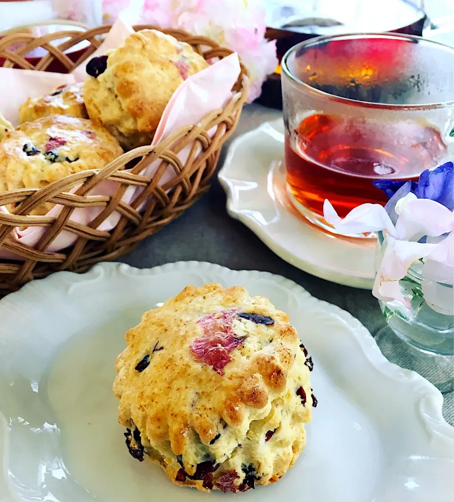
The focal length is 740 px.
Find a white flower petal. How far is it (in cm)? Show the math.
Location: (359, 219)
Endpoints: (323, 216), (391, 221)
Span in pixels = √((391 − 323)² + (221 − 216)²) = 68 px
Real span ≈ 2.4 cm
Depth = focal length × real span / span in pixels = 740 × 2.4 / 68 = 26.1 cm
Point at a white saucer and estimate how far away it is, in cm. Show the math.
Location: (281, 215)
Endpoints: (229, 147), (363, 288)
Span in pixels = √((363 − 229)² + (288 − 147)²) = 195 px
Real span ≈ 9.1 cm
Depth = focal length × real span / span in pixels = 740 × 9.1 / 195 = 34.5 cm
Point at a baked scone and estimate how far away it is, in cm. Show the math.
Location: (215, 389)
Endpoints: (176, 296), (253, 487)
Span in pixels = √((253 − 176)² + (487 − 296)²) = 206 px
Real span ≈ 6.8 cm
Depth = focal length × real span / span in pixels = 740 × 6.8 / 206 = 24.4 cm
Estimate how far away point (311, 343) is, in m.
0.28
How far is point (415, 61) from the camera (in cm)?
35.7
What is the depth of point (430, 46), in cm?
35.2
